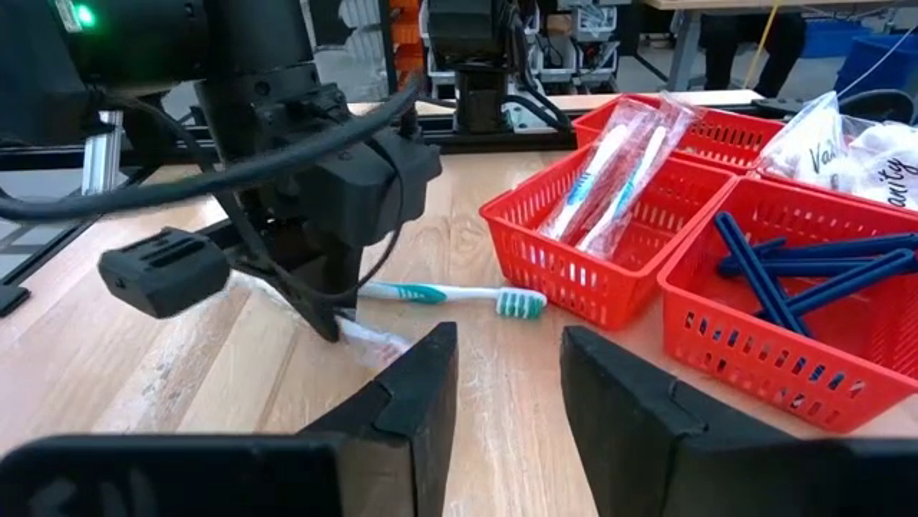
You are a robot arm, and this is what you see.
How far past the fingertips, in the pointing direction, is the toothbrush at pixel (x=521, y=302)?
17.3 cm
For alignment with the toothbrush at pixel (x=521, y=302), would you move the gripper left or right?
right
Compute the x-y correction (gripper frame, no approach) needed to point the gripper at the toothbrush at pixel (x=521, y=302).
2.8 cm to the right; 7.4 cm down
